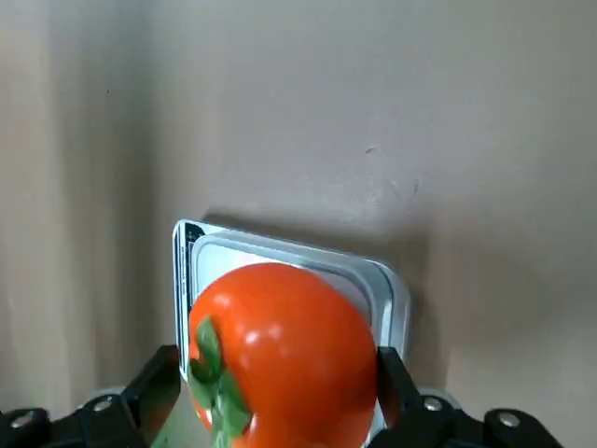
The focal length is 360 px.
Would the jaws have to travel up or down in the wrist-cam image to be aimed directly at the tomato located at (281, 350)?
=> Up.
